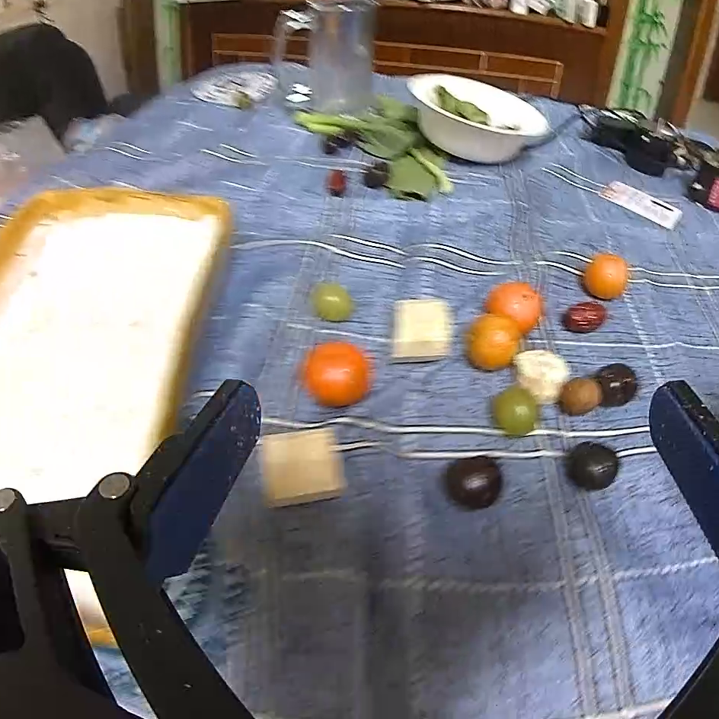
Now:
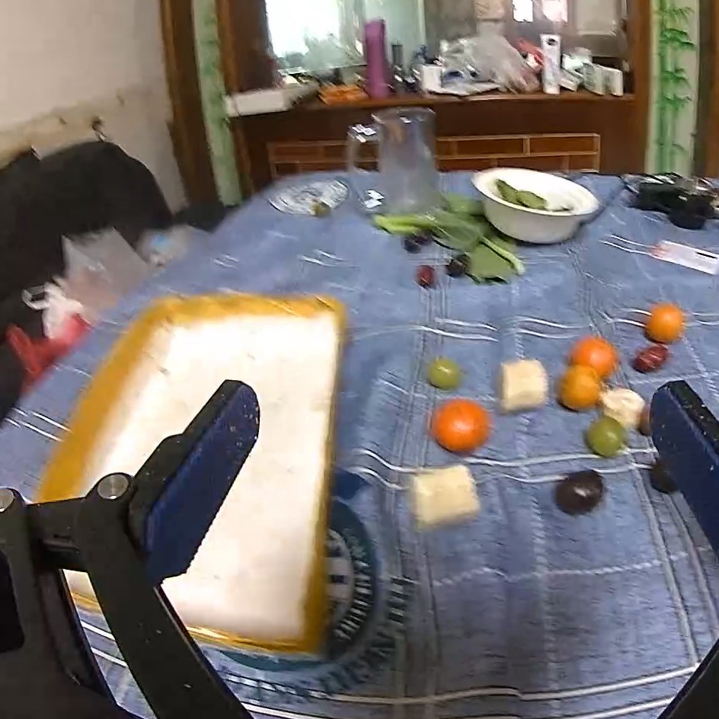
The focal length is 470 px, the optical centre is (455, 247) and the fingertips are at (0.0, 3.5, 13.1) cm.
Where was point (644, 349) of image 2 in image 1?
[578, 304]
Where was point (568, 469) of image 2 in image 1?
[463, 446]
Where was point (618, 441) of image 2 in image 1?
[531, 417]
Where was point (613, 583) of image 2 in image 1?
[500, 607]
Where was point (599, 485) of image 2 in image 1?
[498, 474]
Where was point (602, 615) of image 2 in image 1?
[481, 646]
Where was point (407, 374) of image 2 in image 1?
[288, 298]
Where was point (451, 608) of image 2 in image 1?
[298, 613]
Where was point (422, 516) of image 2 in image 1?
[272, 489]
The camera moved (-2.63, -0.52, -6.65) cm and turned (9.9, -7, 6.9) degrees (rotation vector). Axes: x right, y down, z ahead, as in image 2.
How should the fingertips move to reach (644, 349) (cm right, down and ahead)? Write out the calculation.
Match in image 1: (578, 304)
Lens distortion: too large to triangulate
Estimated depth ≈ 34.6 cm
Right of the camera ≈ 15.1 cm
Down from the camera ≈ 8.2 cm
From the fingertips = (right, down, depth) - fingertips = (15.1, 8.2, 34.6) - (0.0, 3.5, 13.1) = (15.1, 4.7, 21.5) cm
Between the fingers? no
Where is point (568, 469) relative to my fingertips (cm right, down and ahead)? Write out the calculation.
Match in image 1: (463, 446)
Lens distortion: too large to triangulate
Estimated depth ≈ 26.5 cm
Right of the camera ≈ 7.1 cm
Down from the camera ≈ 13.9 cm
From the fingertips = (right, down, depth) - fingertips = (7.1, 13.9, 26.5) - (0.0, 3.5, 13.1) = (7.1, 10.4, 13.4) cm
Between the fingers? no
